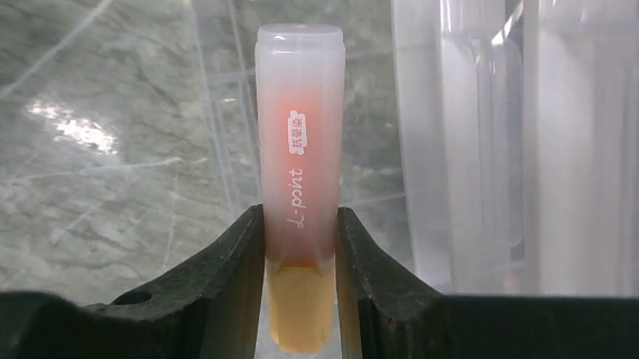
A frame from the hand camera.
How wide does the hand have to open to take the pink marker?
23 millimeters.
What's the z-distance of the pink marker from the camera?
121 millimeters.
